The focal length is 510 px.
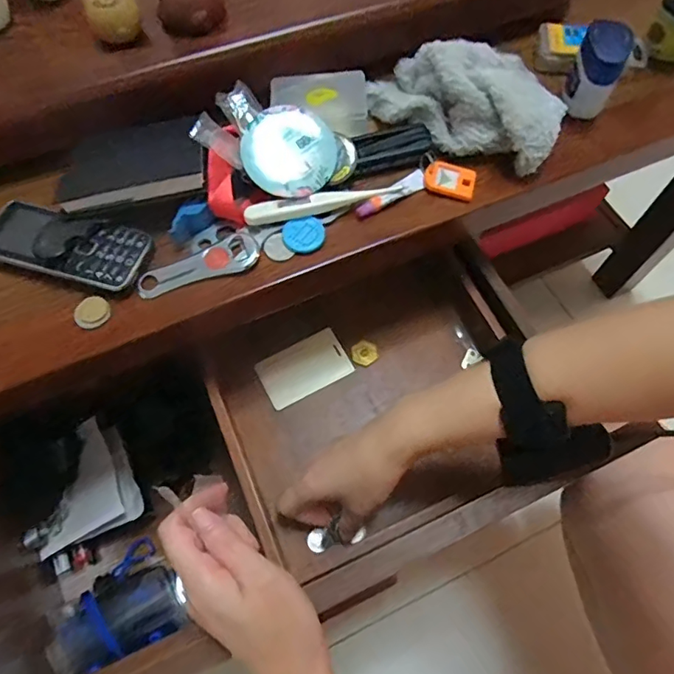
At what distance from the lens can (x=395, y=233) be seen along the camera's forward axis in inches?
15.75

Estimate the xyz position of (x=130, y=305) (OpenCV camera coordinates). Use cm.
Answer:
(-14.7, -2.2, 36.2)

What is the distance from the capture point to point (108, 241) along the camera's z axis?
37.0 centimetres

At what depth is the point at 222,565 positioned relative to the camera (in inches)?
11.05

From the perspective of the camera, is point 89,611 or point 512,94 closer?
point 512,94

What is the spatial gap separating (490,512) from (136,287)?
294mm

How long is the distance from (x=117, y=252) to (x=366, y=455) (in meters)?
0.229

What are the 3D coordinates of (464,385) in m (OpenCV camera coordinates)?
(0.079, 0.030, 0.315)

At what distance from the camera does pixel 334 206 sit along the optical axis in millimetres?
383

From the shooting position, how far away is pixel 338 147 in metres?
0.396

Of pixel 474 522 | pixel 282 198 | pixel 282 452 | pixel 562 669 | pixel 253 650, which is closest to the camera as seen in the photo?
pixel 253 650

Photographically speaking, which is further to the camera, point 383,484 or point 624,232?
point 624,232

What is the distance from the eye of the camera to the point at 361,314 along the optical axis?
0.511m

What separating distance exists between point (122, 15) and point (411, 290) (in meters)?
0.334

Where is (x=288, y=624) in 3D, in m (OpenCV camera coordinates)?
(-0.026, 0.155, 0.274)

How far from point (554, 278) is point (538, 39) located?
500mm

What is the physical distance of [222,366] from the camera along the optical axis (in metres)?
0.477

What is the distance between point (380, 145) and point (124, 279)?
0.739ft

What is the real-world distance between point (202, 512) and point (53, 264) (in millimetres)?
204

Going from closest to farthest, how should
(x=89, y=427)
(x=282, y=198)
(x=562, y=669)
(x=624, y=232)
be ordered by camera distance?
(x=282, y=198) → (x=89, y=427) → (x=562, y=669) → (x=624, y=232)

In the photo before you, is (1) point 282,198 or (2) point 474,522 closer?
(2) point 474,522

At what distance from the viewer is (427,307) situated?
50.1 centimetres

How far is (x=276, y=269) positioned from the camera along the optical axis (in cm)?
38.0
